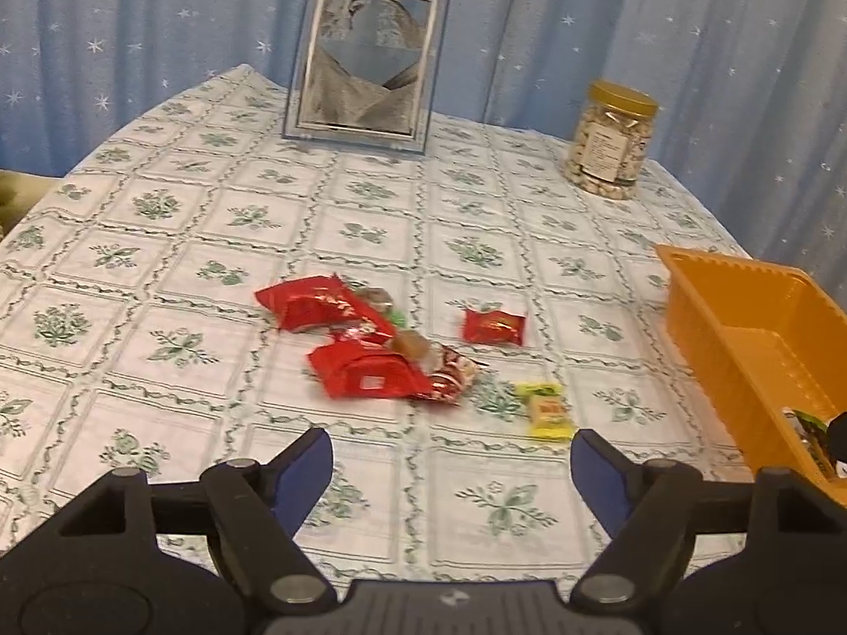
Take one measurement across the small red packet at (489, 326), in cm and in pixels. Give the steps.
Actual size ≈ 4.3 cm
Endpoints: (464, 325), (524, 329)
Size in the image = sqrt((524 - 464)^2 + (329 - 325)^2) = 60 px
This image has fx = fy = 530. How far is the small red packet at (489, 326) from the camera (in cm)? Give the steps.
Distance = focal length * actual size / size in the image = 530 * 4.3 / 60 = 38.0 cm
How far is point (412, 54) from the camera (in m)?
0.583
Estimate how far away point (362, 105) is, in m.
0.589
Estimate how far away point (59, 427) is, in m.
0.235
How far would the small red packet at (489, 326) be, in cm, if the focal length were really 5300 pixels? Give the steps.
Distance = focal length * actual size / size in the image = 5300 * 4.3 / 60 = 379.8 cm
